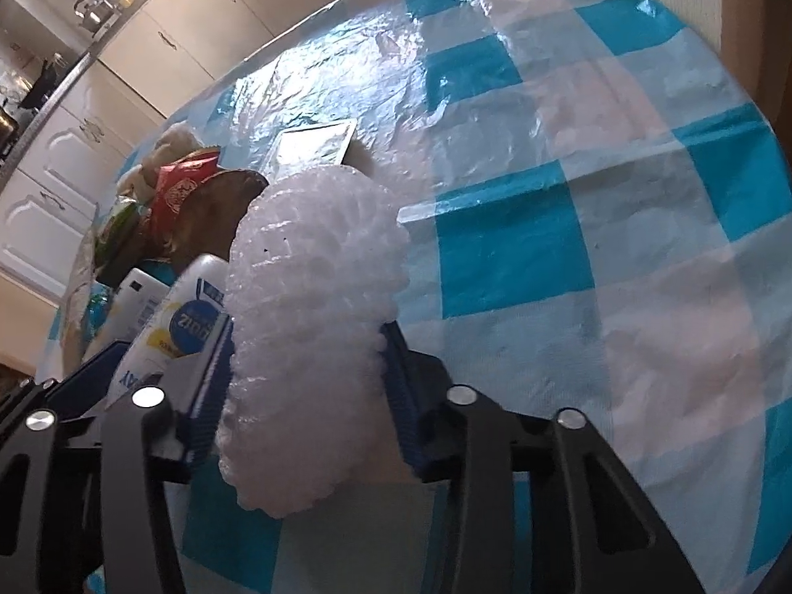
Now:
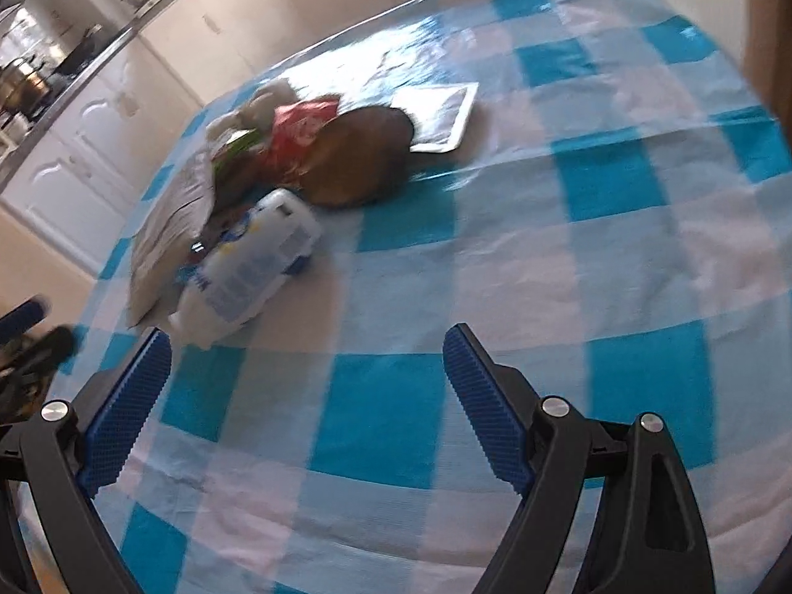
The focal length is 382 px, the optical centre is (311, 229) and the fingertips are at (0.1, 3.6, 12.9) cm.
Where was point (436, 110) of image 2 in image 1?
[309, 159]
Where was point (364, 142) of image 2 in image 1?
[220, 218]
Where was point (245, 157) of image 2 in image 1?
[134, 226]
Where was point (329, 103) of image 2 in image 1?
[207, 159]
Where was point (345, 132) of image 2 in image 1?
[199, 204]
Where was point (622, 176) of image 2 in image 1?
[529, 244]
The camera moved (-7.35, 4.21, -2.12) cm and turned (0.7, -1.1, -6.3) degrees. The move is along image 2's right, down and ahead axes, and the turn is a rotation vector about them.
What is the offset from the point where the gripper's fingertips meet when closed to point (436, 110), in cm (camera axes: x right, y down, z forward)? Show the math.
Match in image 1: (309, 159)
Lens distortion: too large to triangulate
Depth by eye ≈ 23.3 cm
Right of the camera ≈ 8.2 cm
Down from the camera ≈ -7.8 cm
Offset = (right, down, depth) − fingertips = (8.2, -7.8, 23.3) − (0.1, 3.6, 12.9) = (8.1, -11.4, 10.4) cm
Is that point where the fingertips would close? no
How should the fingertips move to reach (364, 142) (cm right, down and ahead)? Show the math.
Match in image 1: (220, 218)
Lens distortion: small
With the camera's turn undone = (220, 218) rotated by (-0.7, 1.1, 6.3) degrees = (229, 213)
Shift in x = 229 − 364 = -135 px
Pixels from centre = 229 − 311 = -82 px
Depth = (focal length × move right − pixels from centre × move ahead) ÷ shift = (382 × (-7.35) − (-82) × (-2.12)) ÷ (-135) = (-2807.7 − 173.84) ÷ (-135) = -2981.54 ÷ (-135) = 22.1 cm
Right of the camera ≈ 3.1 cm
Down from the camera ≈ -5.2 cm
Offset = (right, down, depth) − fingertips = (3.1, -5.2, 22.1) − (0.1, 3.6, 12.9) = (3.0, -8.8, 9.2) cm
Is that point where the fingertips would close? no
